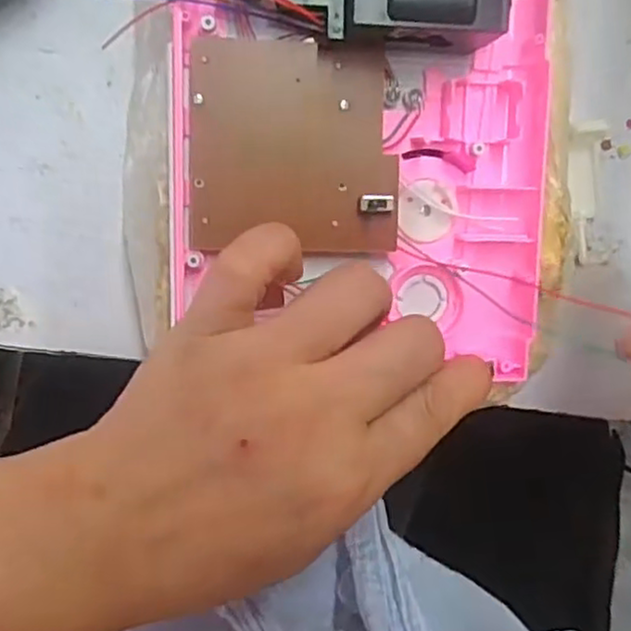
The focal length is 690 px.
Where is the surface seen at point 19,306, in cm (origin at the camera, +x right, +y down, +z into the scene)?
(-12.0, -0.4, 28.4)

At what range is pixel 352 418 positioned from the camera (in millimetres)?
201

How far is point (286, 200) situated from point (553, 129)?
0.10 meters

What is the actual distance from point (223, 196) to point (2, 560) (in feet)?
0.43

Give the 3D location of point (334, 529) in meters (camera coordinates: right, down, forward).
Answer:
(0.005, 0.062, 0.203)

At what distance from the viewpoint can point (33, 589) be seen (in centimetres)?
19.9

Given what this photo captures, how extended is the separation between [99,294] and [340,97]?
12.7cm

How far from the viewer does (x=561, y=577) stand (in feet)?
1.40

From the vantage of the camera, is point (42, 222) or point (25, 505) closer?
point (25, 505)

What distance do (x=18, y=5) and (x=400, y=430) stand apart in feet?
0.71

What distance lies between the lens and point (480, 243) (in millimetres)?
263

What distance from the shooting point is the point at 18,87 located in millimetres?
273

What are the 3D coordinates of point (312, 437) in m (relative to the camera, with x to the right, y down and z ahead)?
(-0.001, 0.034, 0.194)

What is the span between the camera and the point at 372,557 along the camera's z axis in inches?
10.86

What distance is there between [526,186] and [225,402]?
0.462ft

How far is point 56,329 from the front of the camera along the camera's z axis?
11.30 inches

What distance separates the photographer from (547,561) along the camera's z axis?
1.402 ft

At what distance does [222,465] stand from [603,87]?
224 millimetres

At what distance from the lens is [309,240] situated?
0.25 m

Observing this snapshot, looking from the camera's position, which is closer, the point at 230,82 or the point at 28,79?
the point at 230,82

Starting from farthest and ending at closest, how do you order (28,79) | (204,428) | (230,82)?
(28,79), (230,82), (204,428)

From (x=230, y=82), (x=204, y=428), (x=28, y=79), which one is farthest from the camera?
(x=28, y=79)

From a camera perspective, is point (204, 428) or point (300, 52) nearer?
point (204, 428)
